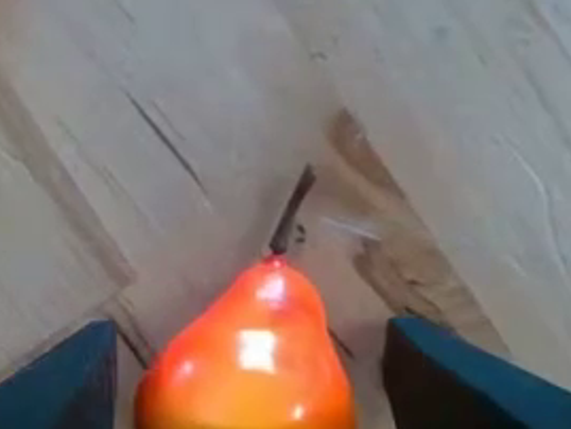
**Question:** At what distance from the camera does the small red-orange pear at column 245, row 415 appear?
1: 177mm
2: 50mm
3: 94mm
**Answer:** 3

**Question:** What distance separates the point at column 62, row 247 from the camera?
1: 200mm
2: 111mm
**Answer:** 2

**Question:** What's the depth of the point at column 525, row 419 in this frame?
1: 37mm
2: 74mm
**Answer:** 2

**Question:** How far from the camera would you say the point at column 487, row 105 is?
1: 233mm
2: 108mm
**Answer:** 2

